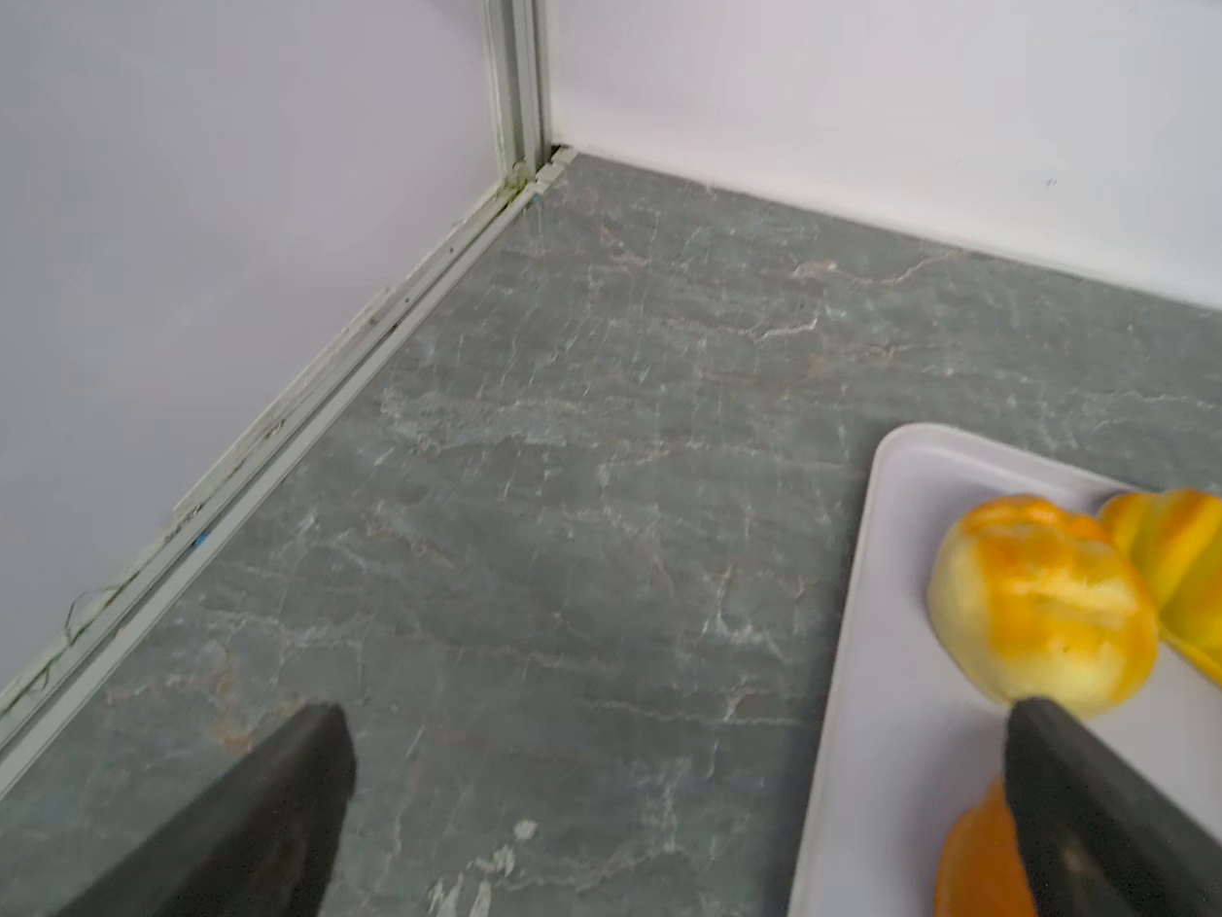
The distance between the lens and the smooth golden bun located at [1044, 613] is 0.23 m.
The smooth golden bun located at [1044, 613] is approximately 0.07 m in width.
